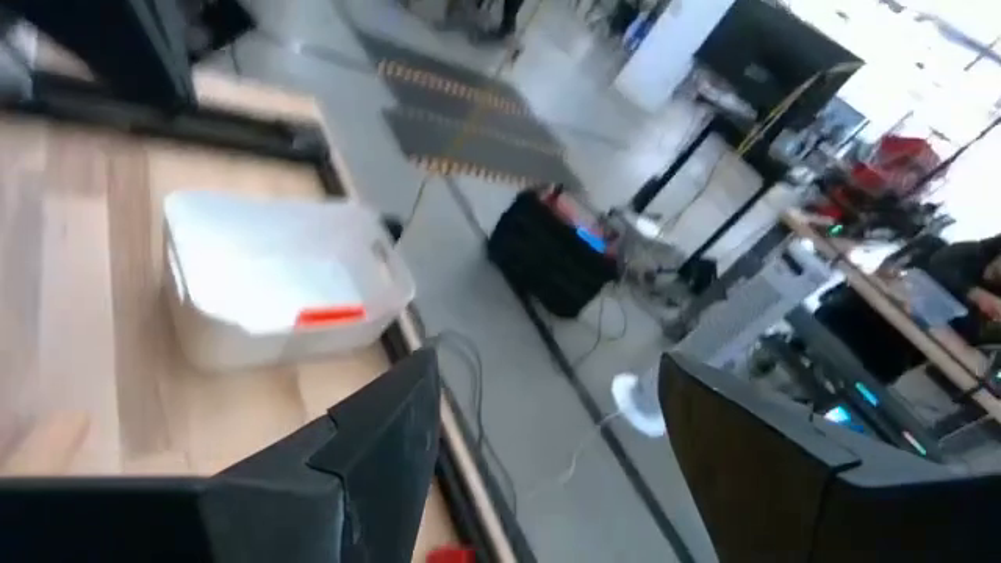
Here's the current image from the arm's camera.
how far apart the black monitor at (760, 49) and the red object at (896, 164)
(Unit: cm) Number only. 137.7
